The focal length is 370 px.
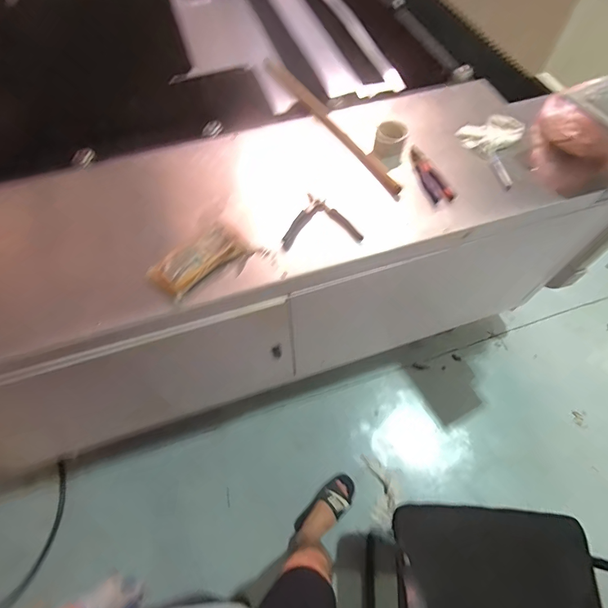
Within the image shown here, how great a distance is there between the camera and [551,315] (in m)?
1.618

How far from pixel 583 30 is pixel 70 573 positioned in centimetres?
299.1

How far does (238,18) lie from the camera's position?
1367 millimetres

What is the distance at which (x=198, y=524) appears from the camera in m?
1.338

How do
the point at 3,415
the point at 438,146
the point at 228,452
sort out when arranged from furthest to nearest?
the point at 228,452 → the point at 438,146 → the point at 3,415

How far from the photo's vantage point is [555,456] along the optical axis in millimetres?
1409

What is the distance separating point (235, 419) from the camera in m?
1.477

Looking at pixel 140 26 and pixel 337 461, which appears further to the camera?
pixel 140 26

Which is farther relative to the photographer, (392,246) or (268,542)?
(268,542)

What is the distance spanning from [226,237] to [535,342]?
4.731ft

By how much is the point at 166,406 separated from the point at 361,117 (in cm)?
101.5

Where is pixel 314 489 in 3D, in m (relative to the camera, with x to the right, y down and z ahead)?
(0.038, 0.682, 1.369)

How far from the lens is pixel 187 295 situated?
2.585ft

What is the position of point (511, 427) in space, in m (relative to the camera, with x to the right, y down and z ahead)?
(0.828, 0.493, 1.487)

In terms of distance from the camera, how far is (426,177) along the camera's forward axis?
910 mm

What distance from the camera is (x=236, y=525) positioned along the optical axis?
4.397ft

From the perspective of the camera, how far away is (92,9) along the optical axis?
147.4 centimetres

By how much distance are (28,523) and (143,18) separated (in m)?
2.048

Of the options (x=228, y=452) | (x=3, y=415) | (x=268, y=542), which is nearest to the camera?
(x=3, y=415)

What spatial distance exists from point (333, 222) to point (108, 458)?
119.8 cm

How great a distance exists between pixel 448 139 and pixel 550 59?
55.24 inches

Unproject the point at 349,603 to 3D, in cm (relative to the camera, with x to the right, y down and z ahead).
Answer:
(14.2, 94.1, 116.8)

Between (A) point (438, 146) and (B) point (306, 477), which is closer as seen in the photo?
(A) point (438, 146)
